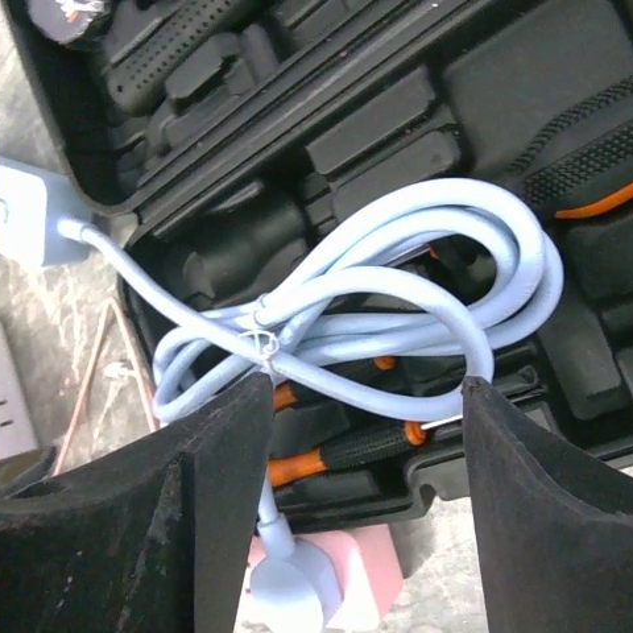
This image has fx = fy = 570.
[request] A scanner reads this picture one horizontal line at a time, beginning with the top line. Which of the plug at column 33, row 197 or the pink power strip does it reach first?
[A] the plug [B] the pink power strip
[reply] [A] the plug
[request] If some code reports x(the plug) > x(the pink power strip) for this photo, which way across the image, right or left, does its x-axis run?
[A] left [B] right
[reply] [A] left
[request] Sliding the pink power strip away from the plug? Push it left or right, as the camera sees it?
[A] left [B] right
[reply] [B] right
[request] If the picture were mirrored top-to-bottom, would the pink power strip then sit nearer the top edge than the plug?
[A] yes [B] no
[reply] [A] yes
